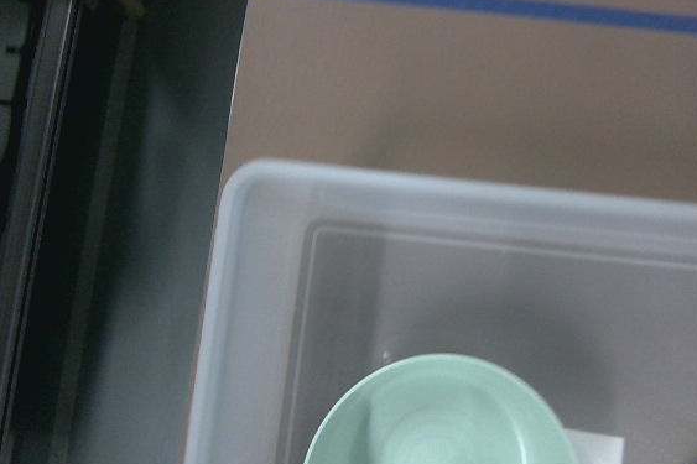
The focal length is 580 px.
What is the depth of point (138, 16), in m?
1.137
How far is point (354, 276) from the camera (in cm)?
29.5
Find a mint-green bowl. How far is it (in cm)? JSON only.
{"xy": [433, 433], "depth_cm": 28.5}
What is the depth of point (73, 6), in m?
1.047
